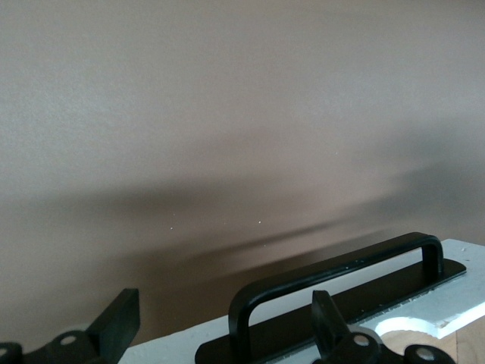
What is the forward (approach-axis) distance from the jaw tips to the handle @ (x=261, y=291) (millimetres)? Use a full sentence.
Counting only the direction the gripper points, the handle @ (x=261, y=291) is ahead of the jaw tips by 16 mm.
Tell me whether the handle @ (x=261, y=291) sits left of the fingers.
No.
